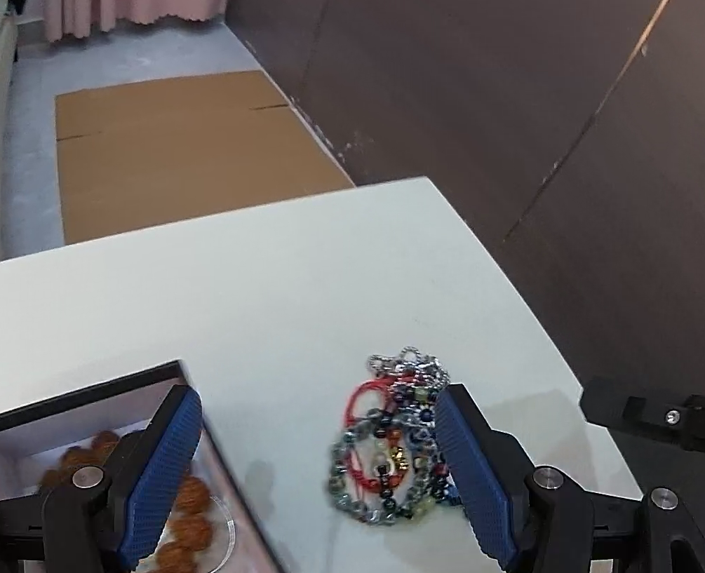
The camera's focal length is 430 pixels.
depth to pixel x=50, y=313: 210 mm.
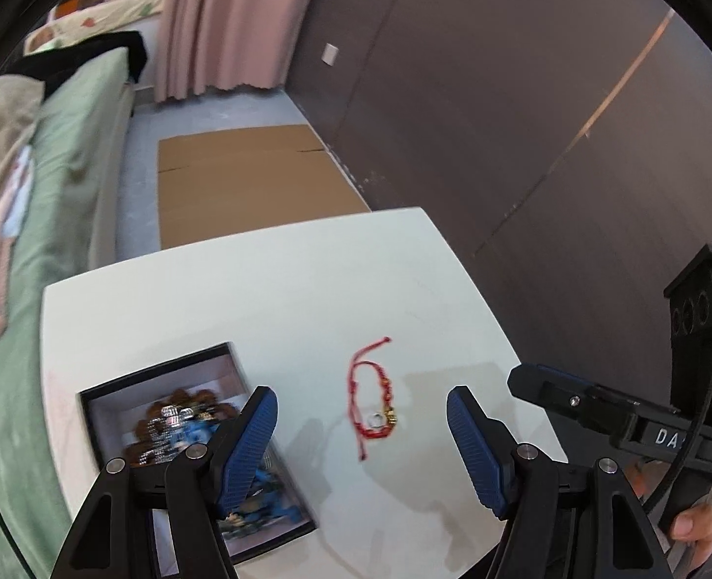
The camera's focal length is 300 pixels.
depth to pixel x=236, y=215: 848 mm.
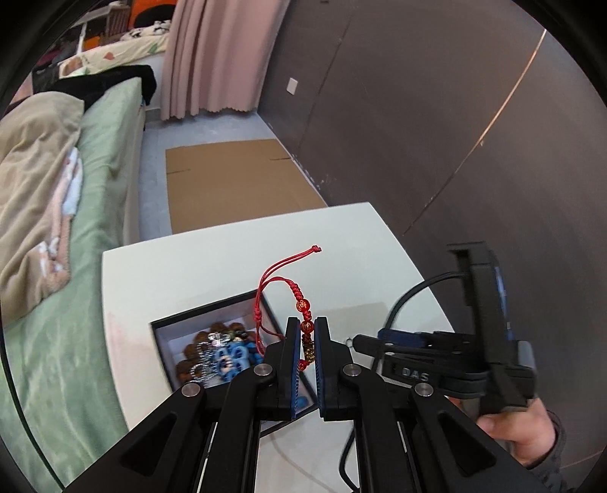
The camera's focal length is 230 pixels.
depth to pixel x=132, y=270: 221 mm.
